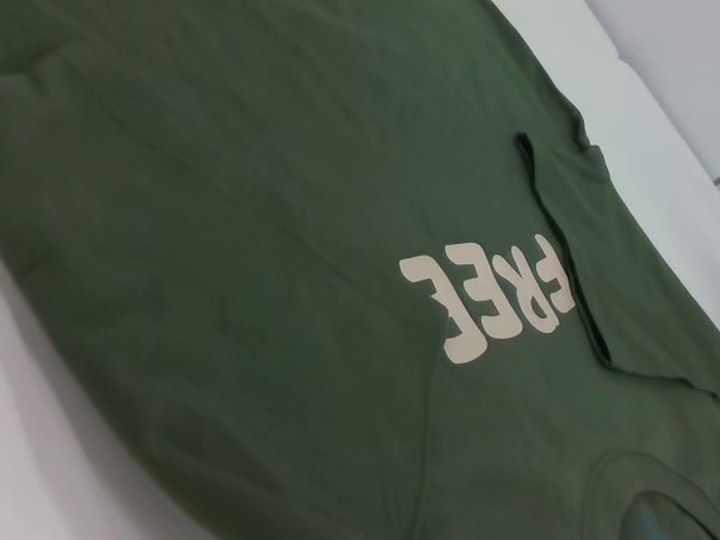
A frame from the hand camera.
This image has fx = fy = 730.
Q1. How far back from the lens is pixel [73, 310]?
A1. That's 19.9 cm.

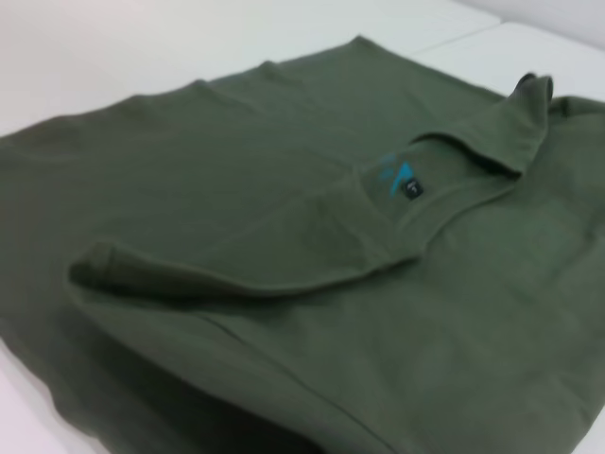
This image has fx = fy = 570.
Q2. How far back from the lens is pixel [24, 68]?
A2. That's 49.8 cm.

